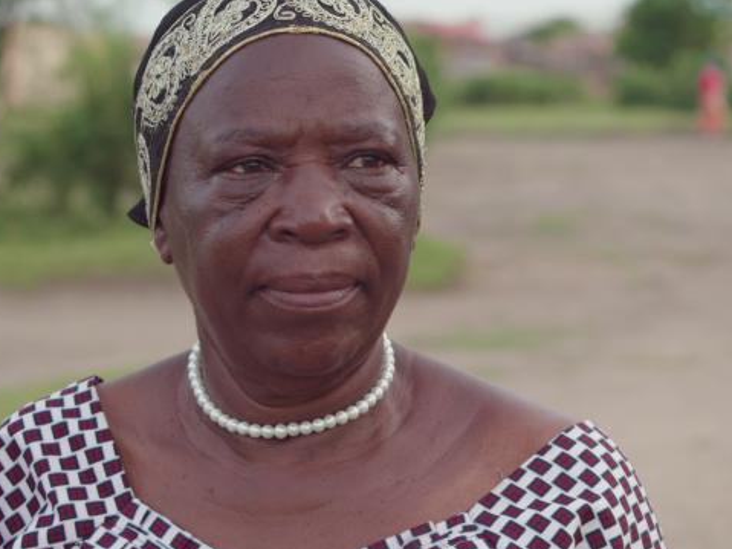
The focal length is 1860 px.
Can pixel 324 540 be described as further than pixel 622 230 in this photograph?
No

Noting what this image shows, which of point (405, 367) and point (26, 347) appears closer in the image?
point (405, 367)

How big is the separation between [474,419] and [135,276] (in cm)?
1336

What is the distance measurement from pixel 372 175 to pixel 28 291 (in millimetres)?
12913

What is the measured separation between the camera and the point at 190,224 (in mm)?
1886

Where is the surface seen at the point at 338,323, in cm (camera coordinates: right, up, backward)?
(-3, -5, -185)

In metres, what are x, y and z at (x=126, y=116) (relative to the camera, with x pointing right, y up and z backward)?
(-2.35, 1.55, -18.93)

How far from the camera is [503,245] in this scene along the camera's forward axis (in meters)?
17.4

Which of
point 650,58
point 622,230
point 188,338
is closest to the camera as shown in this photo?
point 188,338

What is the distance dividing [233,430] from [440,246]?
46.7 ft

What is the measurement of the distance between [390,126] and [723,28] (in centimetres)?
4985

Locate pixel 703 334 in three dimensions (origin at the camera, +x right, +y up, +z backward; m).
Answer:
(2.13, -0.37, -11.65)

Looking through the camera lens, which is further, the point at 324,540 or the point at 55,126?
the point at 55,126

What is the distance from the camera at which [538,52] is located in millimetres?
71714

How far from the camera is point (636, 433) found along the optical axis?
8437mm

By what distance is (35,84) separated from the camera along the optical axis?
2186cm

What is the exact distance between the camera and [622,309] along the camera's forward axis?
1295cm

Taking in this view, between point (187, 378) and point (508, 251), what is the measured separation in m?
14.9

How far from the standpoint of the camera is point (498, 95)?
46514 millimetres

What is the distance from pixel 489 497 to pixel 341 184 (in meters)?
0.35

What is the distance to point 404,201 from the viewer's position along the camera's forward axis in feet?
6.16

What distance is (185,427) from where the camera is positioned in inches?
78.9

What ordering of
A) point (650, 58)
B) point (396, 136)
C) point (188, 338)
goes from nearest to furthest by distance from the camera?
point (396, 136), point (188, 338), point (650, 58)
